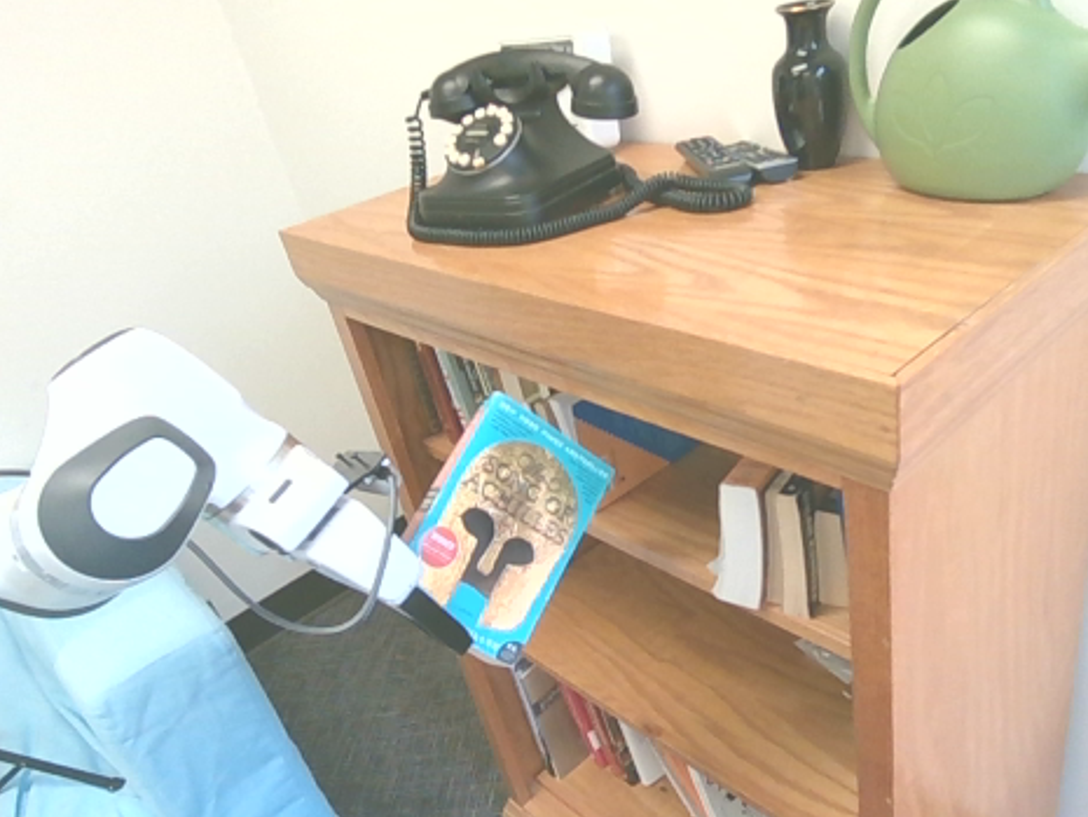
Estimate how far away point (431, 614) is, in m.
0.752
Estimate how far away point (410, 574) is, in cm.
66.1
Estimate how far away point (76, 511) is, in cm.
55.3
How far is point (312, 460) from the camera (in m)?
0.665
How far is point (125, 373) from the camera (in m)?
0.605
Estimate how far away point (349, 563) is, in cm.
63.7
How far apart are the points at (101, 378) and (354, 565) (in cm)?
20.1
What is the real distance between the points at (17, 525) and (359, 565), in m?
0.206
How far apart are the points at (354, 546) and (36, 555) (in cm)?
18.8
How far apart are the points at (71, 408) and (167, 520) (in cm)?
9.7
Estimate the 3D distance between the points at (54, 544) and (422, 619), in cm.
26.9
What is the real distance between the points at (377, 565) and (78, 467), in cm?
19.1
